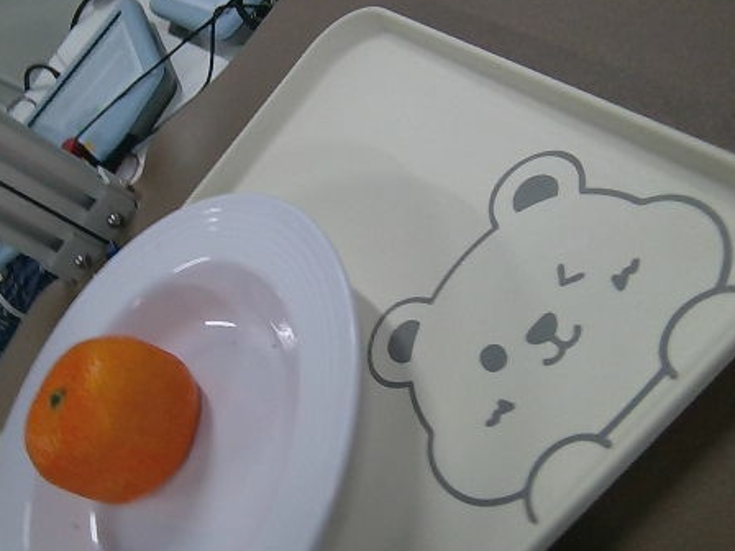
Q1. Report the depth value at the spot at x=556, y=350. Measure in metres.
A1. 0.24 m.

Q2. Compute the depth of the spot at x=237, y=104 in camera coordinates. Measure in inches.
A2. 17 in.

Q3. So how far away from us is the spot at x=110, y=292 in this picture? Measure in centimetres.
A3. 35 cm.

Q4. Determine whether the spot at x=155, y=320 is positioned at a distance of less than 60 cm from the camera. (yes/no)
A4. Yes.

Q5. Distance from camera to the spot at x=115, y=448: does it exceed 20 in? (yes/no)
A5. No.

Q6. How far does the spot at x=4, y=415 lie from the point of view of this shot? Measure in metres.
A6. 0.44 m.

